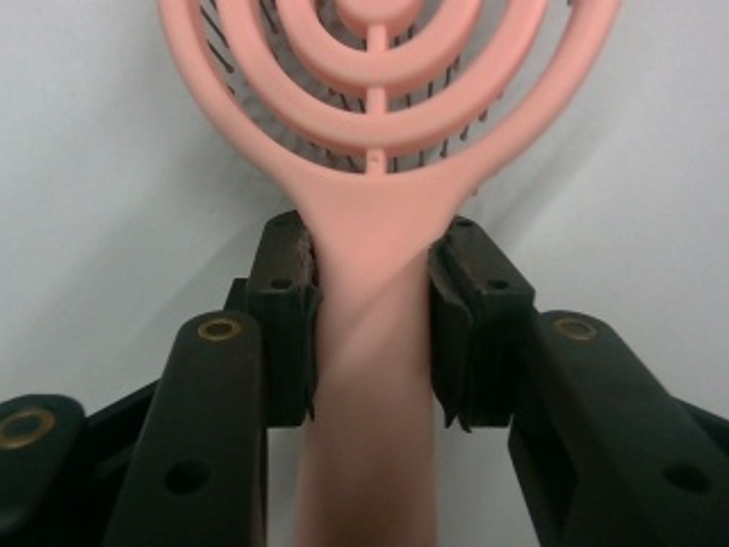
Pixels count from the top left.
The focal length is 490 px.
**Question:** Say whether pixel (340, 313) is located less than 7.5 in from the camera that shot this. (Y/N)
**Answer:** Y

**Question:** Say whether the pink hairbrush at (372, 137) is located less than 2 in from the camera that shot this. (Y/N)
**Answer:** N

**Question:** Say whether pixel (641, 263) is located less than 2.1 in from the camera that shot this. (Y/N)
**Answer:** N

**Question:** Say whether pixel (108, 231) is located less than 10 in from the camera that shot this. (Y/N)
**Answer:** Y

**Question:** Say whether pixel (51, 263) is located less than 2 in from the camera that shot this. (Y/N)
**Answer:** N

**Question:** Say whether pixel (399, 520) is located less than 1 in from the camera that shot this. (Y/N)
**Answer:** N

